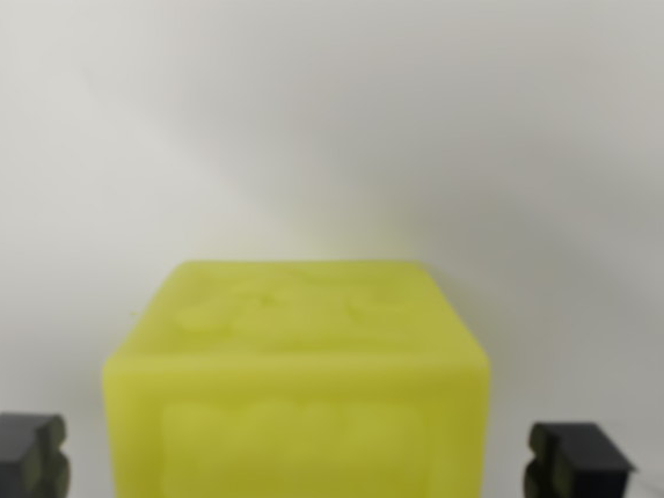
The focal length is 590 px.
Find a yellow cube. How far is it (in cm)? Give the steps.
Position in the image: (296, 411)
Edge pixels: (106, 408), (487, 408)
Size in pixels = 487 - 106 = 381 px
Actual size ~ 5.7 cm
Depth = focal length * actual size / size in pixels = 590 * 5.7 / 381 = 8.8 cm
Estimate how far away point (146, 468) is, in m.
0.091
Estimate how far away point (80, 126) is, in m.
0.125
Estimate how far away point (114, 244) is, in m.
0.133
